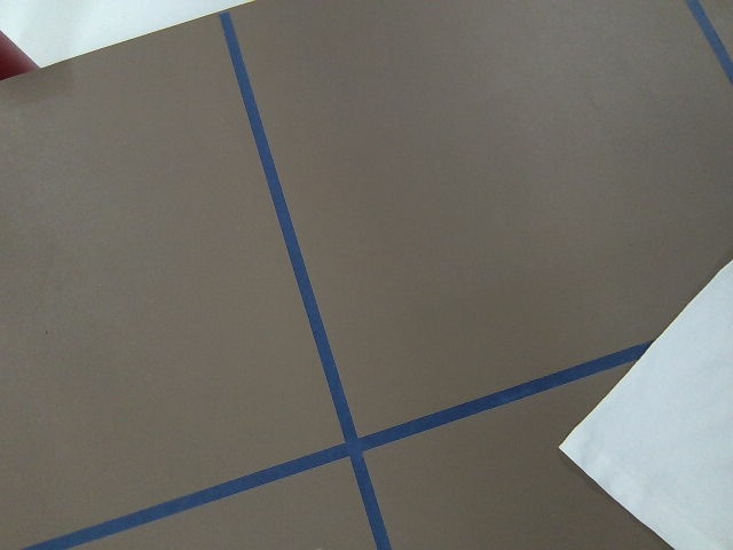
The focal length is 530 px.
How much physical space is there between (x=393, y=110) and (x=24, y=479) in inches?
16.33

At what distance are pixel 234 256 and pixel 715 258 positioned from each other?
38.4 cm

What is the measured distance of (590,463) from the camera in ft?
1.278

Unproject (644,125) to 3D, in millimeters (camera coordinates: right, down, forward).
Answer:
(232, -128, 446)

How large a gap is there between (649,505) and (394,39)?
0.426 meters

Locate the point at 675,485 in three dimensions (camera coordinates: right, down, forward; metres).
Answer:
(0.223, 0.150, 0.384)

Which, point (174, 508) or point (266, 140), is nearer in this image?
point (174, 508)

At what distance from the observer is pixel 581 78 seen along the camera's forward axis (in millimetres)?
457

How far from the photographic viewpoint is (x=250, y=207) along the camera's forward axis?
1.457 ft

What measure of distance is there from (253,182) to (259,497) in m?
0.250

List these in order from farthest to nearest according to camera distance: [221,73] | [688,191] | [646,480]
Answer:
[221,73], [688,191], [646,480]

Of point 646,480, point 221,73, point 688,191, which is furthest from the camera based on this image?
point 221,73

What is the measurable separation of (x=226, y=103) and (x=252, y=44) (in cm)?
6.2

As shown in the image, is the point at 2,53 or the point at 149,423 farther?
the point at 2,53

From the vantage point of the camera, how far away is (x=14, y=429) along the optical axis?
1.354ft

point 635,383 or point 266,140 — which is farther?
point 266,140

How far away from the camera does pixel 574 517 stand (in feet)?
1.258

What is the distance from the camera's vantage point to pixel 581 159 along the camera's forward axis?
1.449 feet

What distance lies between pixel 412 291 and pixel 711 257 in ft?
0.779

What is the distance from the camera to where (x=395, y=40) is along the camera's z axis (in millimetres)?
472

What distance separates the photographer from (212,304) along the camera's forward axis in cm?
42.8

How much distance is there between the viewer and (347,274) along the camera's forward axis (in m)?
0.429

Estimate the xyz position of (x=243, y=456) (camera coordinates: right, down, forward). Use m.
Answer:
(-0.093, 0.135, 0.402)
